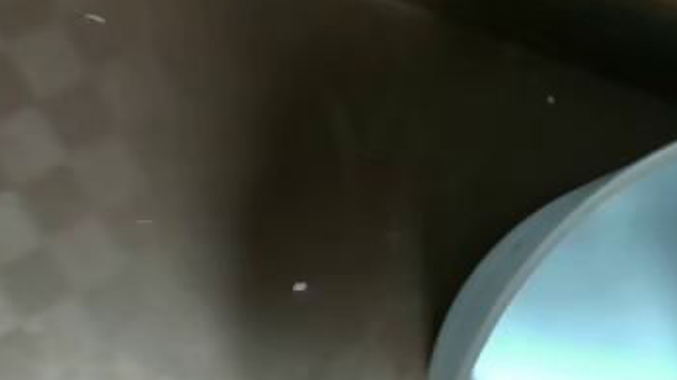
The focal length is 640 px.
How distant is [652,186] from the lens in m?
0.126

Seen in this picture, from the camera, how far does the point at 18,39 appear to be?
127 millimetres

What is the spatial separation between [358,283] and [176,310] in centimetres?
3.9

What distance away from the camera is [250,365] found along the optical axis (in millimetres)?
134

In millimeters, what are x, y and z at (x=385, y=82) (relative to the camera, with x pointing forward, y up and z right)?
(136, 22, 10)

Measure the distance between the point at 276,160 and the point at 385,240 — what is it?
0.095 feet

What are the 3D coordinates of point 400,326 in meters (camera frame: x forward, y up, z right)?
(0.138, -0.030, 0.014)

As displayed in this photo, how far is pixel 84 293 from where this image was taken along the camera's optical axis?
130 mm

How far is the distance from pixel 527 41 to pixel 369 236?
0.054 meters

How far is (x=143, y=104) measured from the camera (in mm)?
130

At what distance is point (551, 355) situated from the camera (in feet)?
0.441

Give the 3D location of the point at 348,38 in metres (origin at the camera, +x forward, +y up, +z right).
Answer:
(0.135, 0.031, 0.002)

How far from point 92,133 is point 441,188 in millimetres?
74

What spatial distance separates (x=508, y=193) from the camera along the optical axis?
140mm

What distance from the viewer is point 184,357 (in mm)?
132

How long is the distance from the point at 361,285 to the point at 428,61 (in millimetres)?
50

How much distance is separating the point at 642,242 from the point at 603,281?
11mm

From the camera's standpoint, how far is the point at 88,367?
0.130 m
